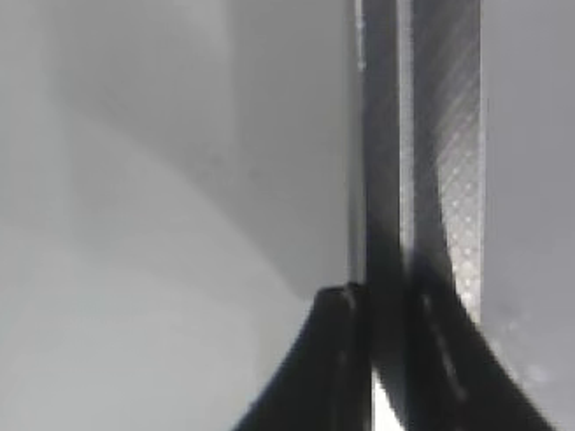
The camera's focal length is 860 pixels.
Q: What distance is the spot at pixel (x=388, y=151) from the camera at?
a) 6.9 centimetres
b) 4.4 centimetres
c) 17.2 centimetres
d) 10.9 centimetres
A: d
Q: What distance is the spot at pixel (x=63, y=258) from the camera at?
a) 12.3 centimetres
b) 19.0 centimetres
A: a
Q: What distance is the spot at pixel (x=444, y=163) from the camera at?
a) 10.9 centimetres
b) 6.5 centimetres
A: a
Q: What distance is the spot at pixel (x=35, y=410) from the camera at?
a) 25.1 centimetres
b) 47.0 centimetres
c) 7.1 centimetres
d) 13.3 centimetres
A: d
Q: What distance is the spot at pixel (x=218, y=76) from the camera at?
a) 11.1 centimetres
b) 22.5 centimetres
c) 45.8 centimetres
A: a
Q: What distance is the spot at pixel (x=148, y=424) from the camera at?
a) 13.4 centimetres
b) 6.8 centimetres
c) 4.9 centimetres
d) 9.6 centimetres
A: a
